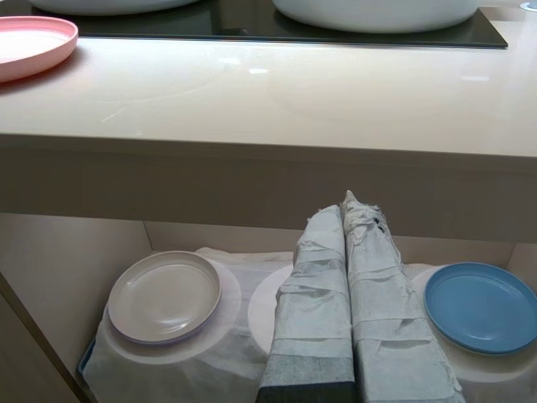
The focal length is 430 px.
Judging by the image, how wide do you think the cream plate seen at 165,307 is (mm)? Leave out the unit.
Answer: 191
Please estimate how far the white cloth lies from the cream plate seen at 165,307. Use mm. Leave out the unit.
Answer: 140
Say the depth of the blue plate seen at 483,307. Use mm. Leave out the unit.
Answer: 738
